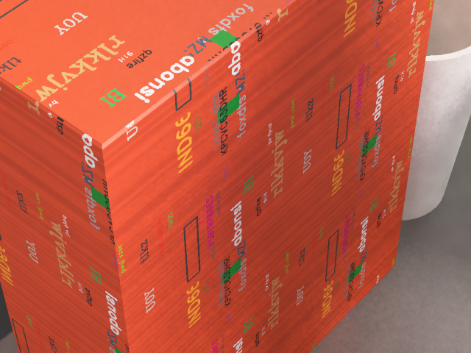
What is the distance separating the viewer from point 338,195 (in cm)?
44.0

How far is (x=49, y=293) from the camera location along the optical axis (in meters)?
0.389

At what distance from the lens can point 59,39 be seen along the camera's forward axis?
33.0 cm

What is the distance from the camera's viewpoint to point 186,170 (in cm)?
34.2

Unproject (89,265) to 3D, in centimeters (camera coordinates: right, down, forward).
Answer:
(-4.4, 2.7, 35.2)

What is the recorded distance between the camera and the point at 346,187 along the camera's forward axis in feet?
1.453

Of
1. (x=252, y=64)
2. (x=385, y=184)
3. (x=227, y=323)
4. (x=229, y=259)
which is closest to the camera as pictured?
(x=252, y=64)

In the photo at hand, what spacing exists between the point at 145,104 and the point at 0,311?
2.360ft

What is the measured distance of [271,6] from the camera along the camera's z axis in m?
0.339

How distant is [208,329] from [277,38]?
11.5 cm

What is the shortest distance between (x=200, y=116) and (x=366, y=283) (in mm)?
204

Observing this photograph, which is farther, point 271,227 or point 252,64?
point 271,227

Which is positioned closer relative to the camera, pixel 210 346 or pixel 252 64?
pixel 252 64

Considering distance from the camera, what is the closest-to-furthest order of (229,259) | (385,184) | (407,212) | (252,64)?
(252,64)
(229,259)
(385,184)
(407,212)

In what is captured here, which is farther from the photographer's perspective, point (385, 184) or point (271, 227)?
point (385, 184)

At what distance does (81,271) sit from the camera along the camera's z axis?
1.179 ft

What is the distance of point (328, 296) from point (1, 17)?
20.5 centimetres

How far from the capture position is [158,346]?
1.264 ft

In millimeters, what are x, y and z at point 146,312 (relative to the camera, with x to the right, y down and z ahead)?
(-28, 42, 366)

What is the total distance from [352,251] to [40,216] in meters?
0.165

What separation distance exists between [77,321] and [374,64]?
0.133m

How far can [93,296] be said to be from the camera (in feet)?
1.197

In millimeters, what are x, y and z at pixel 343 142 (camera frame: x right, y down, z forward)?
(38, -12, 419)
